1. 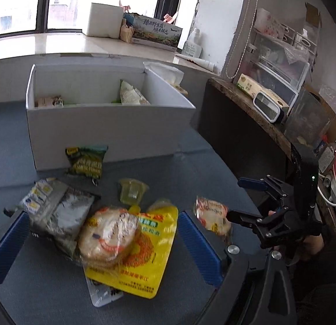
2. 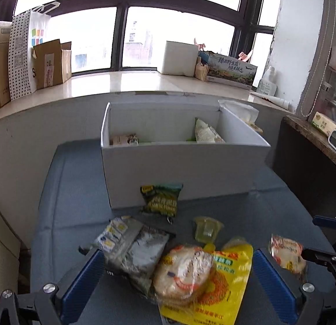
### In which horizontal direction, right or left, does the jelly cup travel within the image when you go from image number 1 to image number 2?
Right.

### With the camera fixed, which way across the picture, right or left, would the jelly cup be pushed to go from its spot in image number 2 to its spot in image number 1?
Left.

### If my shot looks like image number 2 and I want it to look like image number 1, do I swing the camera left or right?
Right.

